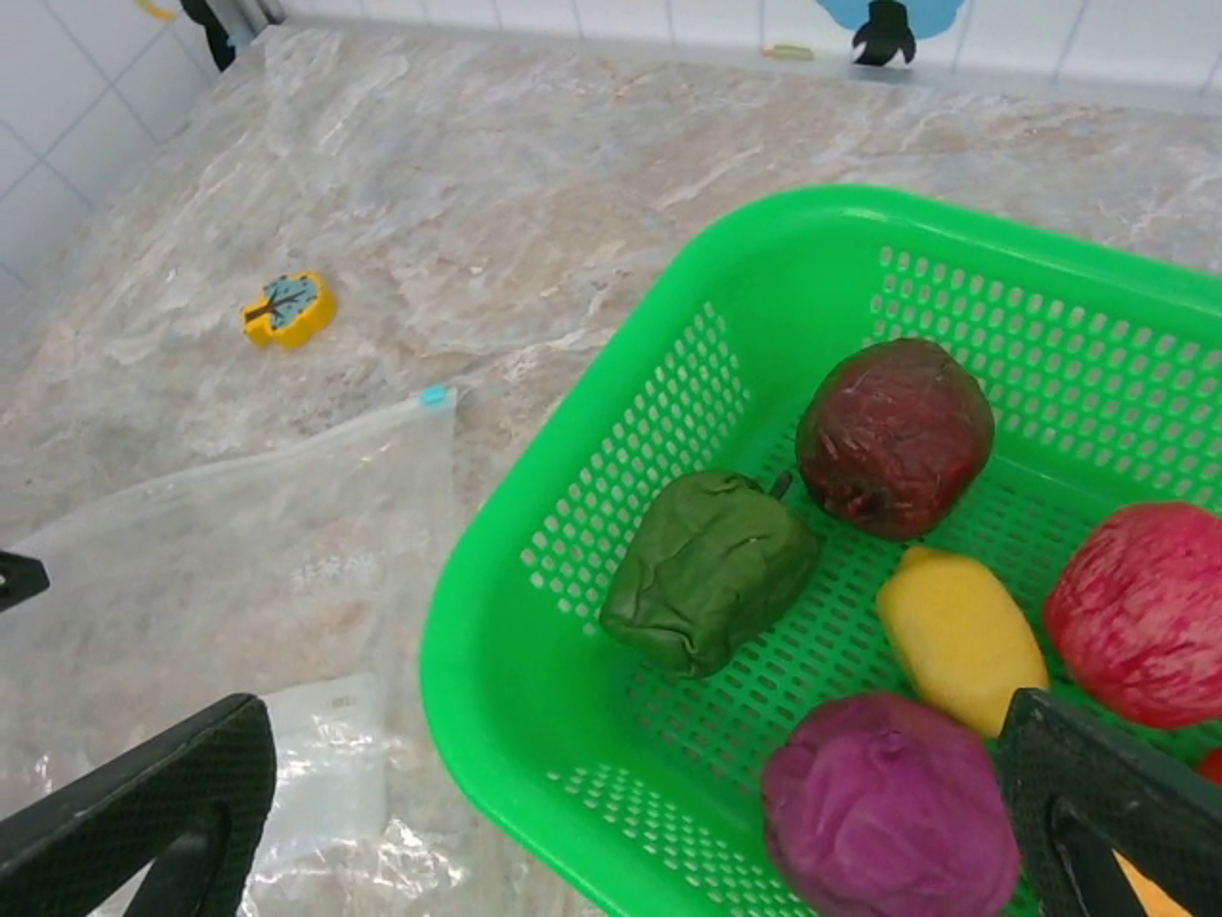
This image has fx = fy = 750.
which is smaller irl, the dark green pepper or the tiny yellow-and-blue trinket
the tiny yellow-and-blue trinket
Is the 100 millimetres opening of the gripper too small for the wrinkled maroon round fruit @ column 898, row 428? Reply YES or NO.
NO
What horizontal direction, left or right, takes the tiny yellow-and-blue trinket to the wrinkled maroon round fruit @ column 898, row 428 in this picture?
right
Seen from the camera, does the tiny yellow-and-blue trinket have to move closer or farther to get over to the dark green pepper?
closer
